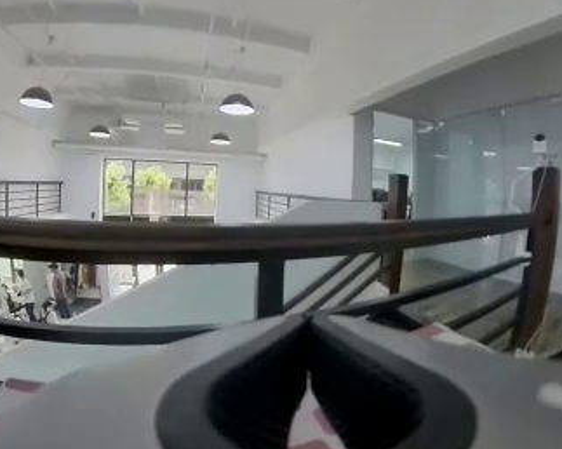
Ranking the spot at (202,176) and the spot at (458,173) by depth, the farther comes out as the spot at (202,176).
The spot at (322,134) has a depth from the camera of three hundred eighty-two centimetres.
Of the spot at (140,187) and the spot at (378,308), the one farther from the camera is the spot at (140,187).
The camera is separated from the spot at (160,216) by four hundred ninety centimetres.
